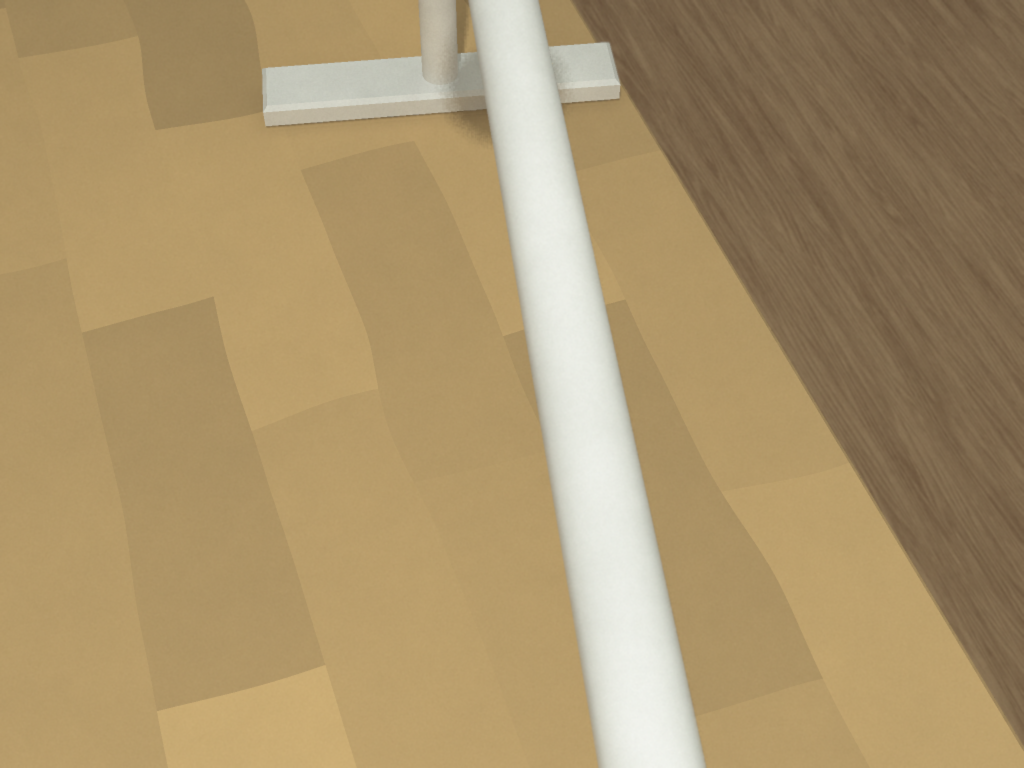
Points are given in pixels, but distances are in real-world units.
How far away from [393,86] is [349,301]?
4.71 inches

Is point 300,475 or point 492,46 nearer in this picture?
point 492,46

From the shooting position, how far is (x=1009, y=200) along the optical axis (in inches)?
61.68

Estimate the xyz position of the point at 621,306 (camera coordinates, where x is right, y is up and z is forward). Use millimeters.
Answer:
(44, 31, 585)

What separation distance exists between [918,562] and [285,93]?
2.737 ft

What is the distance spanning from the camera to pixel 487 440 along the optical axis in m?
0.543

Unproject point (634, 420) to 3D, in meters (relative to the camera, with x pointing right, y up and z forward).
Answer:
(0.046, -0.014, 0.549)

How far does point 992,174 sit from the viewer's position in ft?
5.223

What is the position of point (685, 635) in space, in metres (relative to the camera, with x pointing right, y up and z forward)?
(0.059, -0.085, 0.492)

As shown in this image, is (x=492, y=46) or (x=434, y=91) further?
(x=434, y=91)

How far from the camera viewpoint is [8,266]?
597 mm

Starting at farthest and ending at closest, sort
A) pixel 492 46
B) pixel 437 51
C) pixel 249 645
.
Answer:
pixel 437 51
pixel 249 645
pixel 492 46

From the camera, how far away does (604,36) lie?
1.738m

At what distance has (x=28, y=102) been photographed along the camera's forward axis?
26.02 inches

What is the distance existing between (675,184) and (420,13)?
5.21 inches

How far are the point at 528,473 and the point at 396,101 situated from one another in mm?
203

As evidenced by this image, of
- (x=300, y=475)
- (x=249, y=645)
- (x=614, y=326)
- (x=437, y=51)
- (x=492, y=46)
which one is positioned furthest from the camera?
(x=437, y=51)

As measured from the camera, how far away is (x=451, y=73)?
649 millimetres

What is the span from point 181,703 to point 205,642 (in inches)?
0.90

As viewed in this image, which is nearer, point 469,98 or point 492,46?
point 492,46

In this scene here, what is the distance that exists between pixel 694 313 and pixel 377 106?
6.93 inches

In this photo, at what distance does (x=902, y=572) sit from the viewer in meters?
0.508

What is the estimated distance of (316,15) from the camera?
2.301ft
